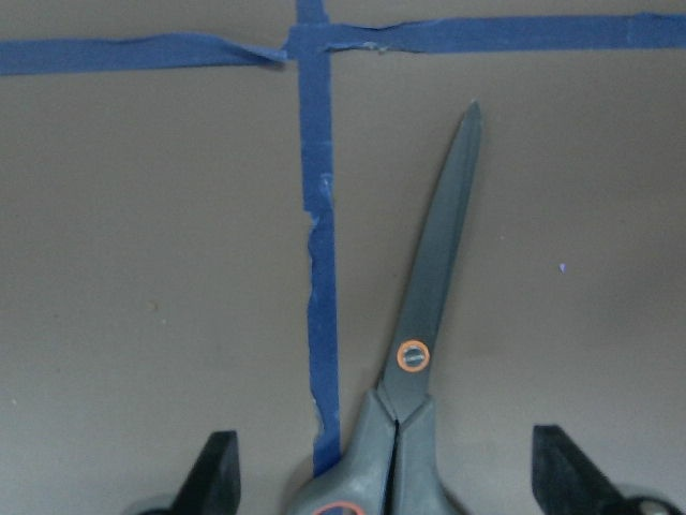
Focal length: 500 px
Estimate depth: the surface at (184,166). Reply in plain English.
The camera is separated from the surface at (184,166) by 15.7cm.
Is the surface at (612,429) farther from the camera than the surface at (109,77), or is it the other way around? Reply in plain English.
Between the surface at (612,429) and the surface at (109,77), the one lying at greater depth is the surface at (612,429).
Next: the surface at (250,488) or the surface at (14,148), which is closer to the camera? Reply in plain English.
For the surface at (250,488) versus the surface at (14,148), closer to the camera is the surface at (14,148).
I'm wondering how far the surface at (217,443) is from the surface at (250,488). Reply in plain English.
Going straight from the surface at (250,488) to the surface at (217,443) covers 5.4cm.
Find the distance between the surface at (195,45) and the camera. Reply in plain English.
Judging by eye, the surface at (195,45) is 15.0cm from the camera.
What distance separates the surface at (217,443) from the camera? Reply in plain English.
From the viewpoint of this photo, the surface at (217,443) is 13.6cm away.
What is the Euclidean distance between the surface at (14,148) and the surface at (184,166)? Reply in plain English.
In the real scene, the surface at (14,148) and the surface at (184,166) are separated by 5.3cm, point to point.
